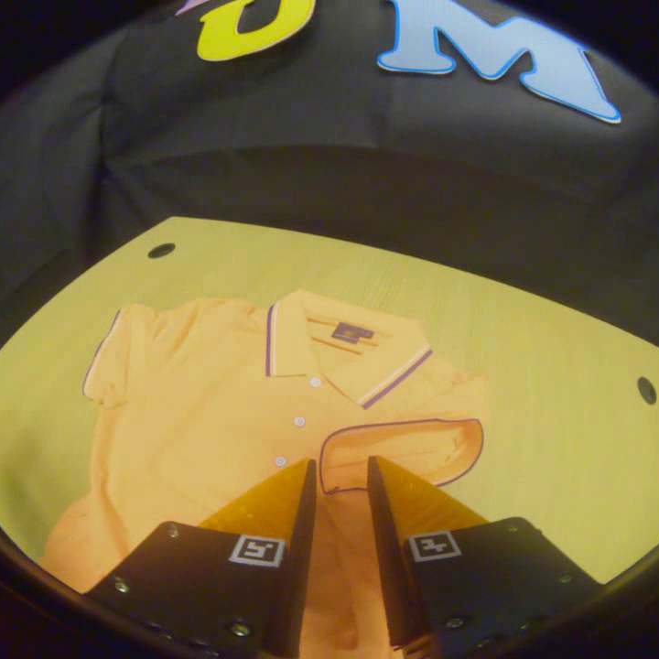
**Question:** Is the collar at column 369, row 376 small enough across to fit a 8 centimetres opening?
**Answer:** No.

